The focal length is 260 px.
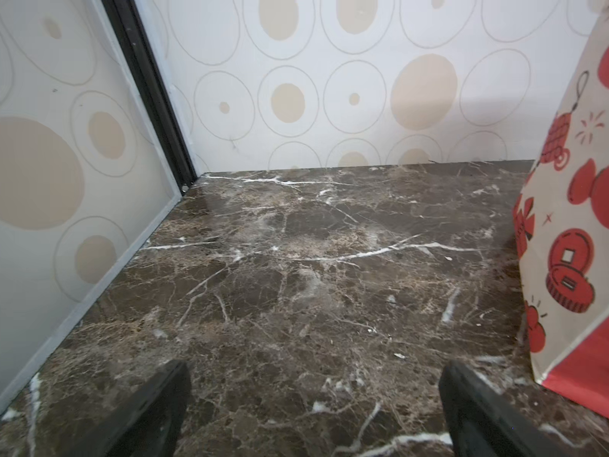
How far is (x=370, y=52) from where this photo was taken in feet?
1.270

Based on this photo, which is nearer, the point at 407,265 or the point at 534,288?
the point at 534,288

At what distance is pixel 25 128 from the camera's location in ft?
0.879

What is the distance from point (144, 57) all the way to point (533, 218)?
0.529m

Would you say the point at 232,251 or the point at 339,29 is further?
the point at 339,29

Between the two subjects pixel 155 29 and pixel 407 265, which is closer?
pixel 407 265

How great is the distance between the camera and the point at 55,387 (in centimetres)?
20.3

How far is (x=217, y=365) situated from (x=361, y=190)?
0.921 ft

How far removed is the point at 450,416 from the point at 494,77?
0.483 metres

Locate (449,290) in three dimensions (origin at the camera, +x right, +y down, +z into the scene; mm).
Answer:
(135, 53, 232)

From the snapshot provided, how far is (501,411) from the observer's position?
0.216ft

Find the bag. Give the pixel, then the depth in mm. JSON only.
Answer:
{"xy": [604, 245], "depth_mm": 133}

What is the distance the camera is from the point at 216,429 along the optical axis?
0.169m

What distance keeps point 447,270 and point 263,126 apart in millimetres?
368

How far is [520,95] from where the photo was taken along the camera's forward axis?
39.9 cm

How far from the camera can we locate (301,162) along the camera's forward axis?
19.22 inches

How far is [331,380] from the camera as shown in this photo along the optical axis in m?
0.184

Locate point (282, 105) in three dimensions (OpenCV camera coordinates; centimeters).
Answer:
(-3.6, -19.6, 43.9)
